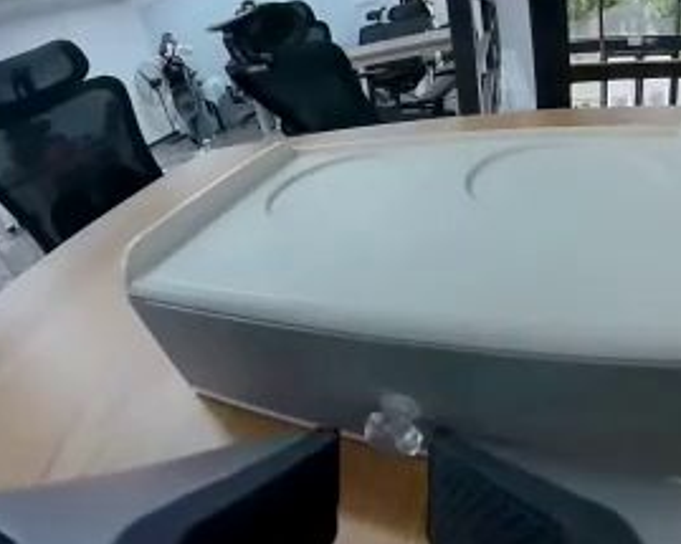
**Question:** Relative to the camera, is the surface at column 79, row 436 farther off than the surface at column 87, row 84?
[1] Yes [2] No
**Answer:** 2

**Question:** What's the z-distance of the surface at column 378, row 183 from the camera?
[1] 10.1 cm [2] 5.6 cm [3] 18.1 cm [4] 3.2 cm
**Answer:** 3

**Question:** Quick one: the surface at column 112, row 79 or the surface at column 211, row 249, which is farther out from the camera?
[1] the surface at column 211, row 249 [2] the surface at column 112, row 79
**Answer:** 2

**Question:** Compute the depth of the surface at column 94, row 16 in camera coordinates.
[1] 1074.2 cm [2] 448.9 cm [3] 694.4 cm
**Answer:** 2

